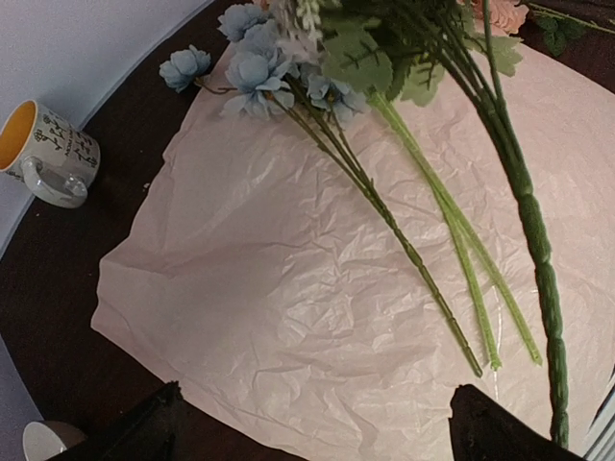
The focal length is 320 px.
Estimate the sideways and vertical offset of the mug @ column 45, row 153 from the gripper's line of sight. I need it in cm. Just the number. Count right and up as positive.
Answer: -28.4, +6.7
Please estimate the fingertips' distance from the paper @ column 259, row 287. I need it in cm. Just the number.
Answer: 19.7
